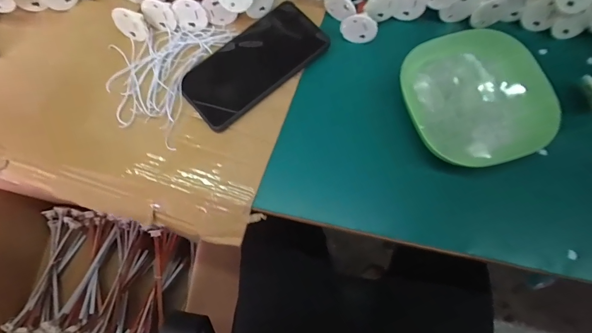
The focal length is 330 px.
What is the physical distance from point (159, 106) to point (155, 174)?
7.3cm

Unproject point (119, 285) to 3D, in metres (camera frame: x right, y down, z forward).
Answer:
(-0.492, 0.331, 0.911)

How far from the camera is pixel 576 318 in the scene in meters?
0.98

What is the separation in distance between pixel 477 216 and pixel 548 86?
322 millimetres

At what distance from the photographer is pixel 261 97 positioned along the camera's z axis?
35.0cm

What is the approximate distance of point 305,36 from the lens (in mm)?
506

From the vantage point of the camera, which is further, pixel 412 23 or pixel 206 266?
pixel 206 266

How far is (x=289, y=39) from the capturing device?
1.708 ft

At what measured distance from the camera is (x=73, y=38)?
0.39 metres

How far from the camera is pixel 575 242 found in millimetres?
467

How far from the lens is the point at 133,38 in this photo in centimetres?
37.2

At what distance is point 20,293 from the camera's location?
3.075 ft

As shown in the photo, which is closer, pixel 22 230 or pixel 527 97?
pixel 527 97

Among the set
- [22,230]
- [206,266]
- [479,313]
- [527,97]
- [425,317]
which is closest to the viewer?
[527,97]

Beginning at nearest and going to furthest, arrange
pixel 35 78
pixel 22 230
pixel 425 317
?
pixel 35 78
pixel 425 317
pixel 22 230

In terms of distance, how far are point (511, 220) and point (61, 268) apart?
45.83 inches

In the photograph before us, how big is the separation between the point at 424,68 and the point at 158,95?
0.29 m

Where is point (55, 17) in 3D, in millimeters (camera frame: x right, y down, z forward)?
(-286, -177, 388)

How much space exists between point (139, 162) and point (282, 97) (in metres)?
0.16

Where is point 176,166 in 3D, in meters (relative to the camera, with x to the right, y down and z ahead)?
(-0.123, 0.000, 0.339)

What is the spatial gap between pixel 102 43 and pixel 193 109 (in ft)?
0.52

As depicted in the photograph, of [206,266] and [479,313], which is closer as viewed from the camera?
[479,313]

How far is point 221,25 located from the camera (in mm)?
381
